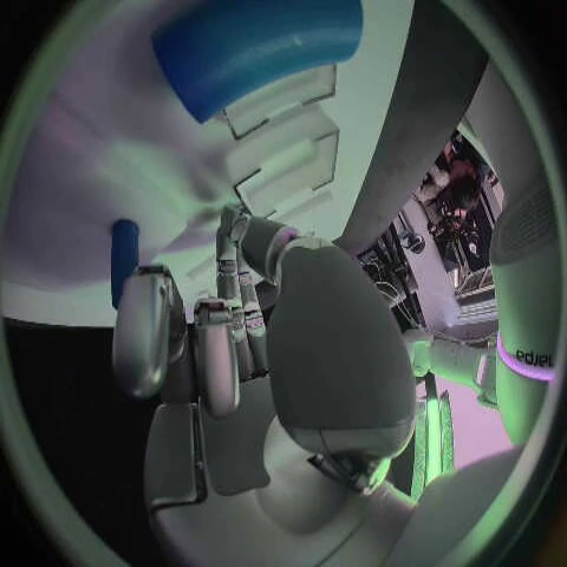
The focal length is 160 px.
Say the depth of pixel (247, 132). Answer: Roughly 6.4 cm.
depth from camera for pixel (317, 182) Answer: Roughly 11.0 cm.
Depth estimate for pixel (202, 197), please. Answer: Roughly 9.0 cm.
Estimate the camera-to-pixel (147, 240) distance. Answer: Roughly 8.5 cm.
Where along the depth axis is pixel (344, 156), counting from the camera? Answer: Roughly 11.5 cm.
